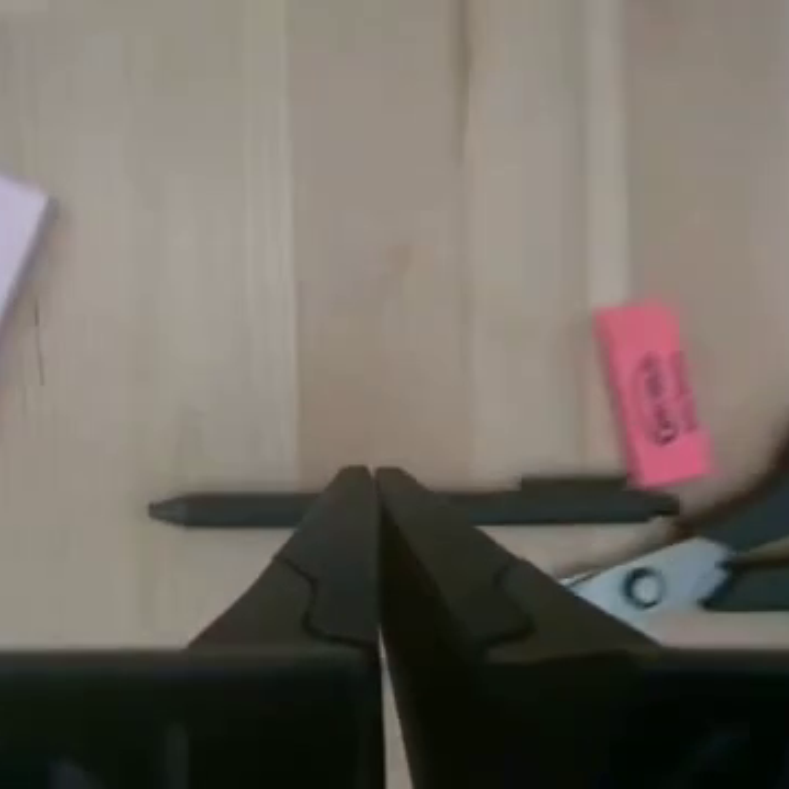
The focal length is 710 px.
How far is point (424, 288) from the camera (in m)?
0.201
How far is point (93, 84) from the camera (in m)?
0.205
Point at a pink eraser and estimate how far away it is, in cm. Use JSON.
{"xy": [667, 441], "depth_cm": 19.3}
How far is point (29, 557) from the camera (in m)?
0.203
